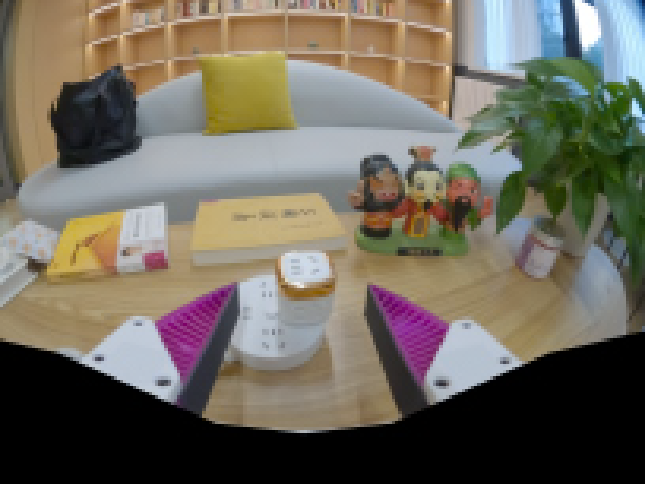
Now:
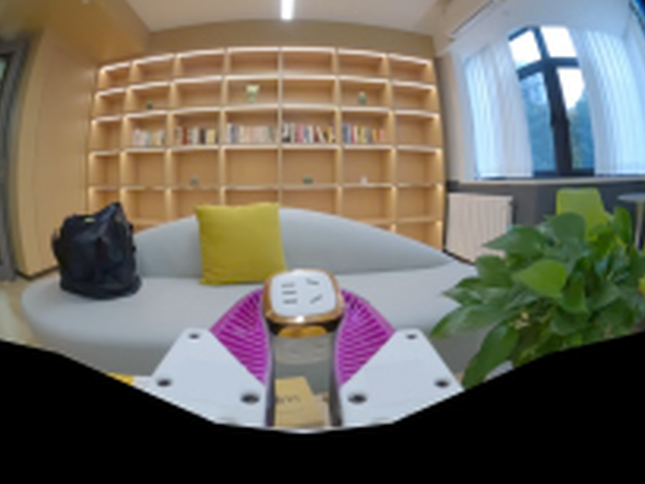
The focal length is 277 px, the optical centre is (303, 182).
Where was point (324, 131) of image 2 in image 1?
[331, 0]
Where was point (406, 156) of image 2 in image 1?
[415, 33]
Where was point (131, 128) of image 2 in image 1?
[129, 11]
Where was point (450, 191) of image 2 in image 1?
[458, 74]
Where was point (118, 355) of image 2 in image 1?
hidden
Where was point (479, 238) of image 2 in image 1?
hidden
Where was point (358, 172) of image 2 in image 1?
[366, 42]
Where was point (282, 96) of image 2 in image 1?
out of view
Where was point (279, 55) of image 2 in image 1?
out of view
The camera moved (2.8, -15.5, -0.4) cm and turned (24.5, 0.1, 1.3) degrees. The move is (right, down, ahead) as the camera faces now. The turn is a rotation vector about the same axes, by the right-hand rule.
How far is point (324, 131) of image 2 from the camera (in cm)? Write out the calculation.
Match in image 1: (331, 0)
Lens distortion: too large to triangulate
Depth by eye ≈ 274.3 cm
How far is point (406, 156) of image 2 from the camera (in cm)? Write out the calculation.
Match in image 1: (415, 33)
Lens distortion: too large to triangulate
Depth by eye ≈ 289.5 cm
